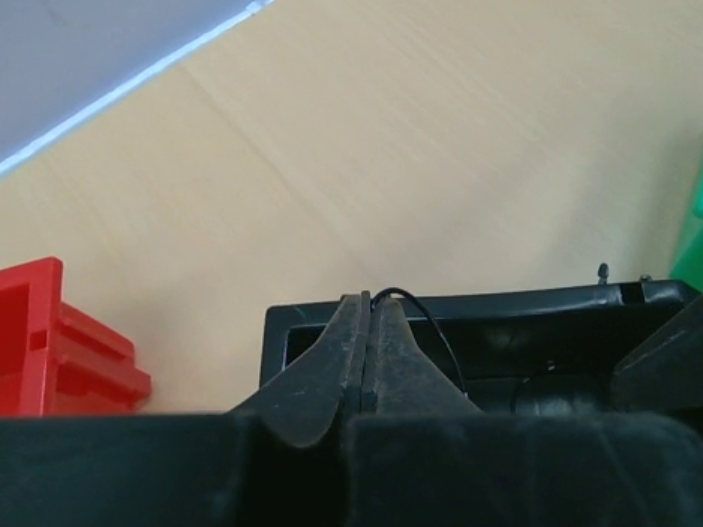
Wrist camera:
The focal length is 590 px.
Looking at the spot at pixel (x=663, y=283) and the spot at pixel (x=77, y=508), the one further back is the spot at pixel (x=663, y=283).
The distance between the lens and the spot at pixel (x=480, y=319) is 19.3cm.
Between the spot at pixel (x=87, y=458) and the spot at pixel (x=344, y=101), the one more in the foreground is the spot at pixel (x=87, y=458).
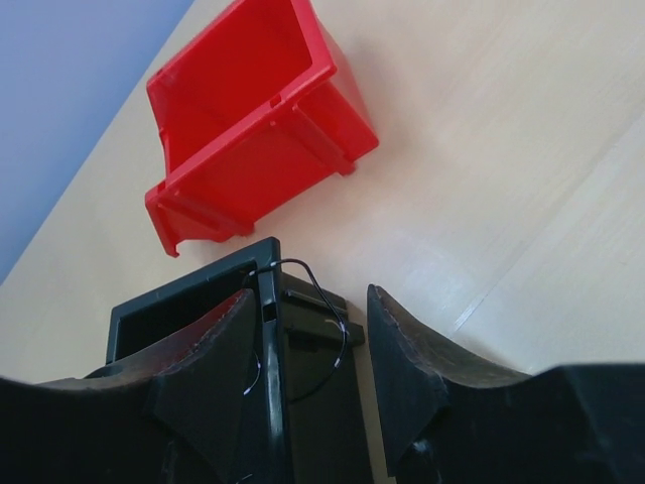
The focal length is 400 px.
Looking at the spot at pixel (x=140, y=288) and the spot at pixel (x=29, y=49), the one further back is the spot at pixel (x=29, y=49).
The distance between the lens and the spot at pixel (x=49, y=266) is 48.3cm.
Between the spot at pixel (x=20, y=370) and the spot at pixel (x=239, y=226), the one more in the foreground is the spot at pixel (x=239, y=226).
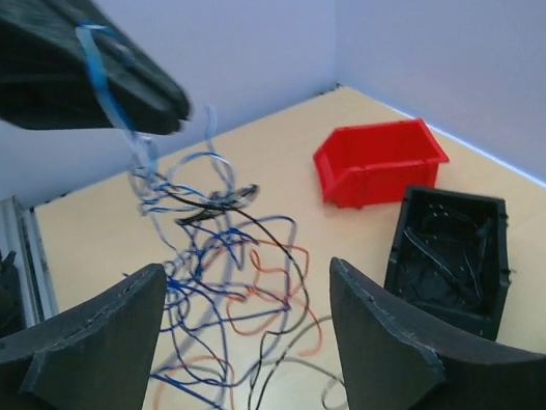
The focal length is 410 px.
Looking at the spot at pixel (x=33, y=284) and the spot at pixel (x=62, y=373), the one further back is the spot at pixel (x=33, y=284).
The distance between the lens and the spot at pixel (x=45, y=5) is 13.1cm.
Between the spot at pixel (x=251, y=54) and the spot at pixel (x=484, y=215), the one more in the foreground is the spot at pixel (x=484, y=215).
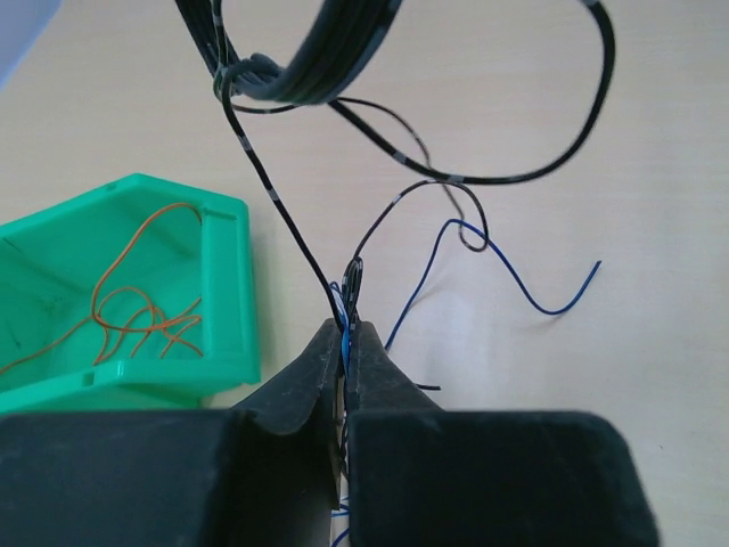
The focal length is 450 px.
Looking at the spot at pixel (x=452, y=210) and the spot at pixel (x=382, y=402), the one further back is the spot at pixel (x=452, y=210).
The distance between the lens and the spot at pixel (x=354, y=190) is 30.2cm.
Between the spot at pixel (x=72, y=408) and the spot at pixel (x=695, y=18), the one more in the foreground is the spot at pixel (x=72, y=408).
